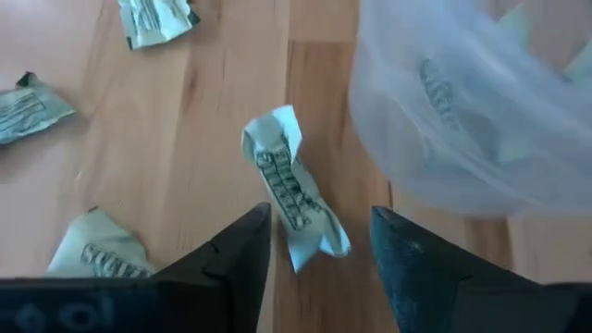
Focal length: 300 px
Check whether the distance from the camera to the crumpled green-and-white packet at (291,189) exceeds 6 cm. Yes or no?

yes

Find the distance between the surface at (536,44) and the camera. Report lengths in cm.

13.5 cm

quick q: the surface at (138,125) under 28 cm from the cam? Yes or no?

yes

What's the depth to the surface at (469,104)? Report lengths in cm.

11.3 cm

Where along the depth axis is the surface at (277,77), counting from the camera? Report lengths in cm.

13.0 cm

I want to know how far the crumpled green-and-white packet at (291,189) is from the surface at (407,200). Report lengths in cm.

4.5 cm

